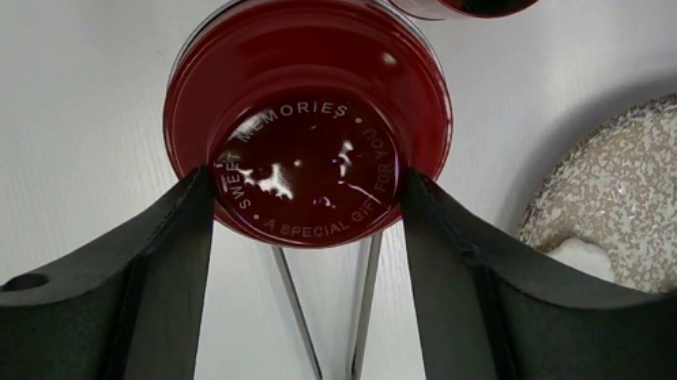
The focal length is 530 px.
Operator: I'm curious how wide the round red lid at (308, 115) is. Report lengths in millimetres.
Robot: 48 millimetres
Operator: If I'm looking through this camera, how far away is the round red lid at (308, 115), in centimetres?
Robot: 13.1 centimetres
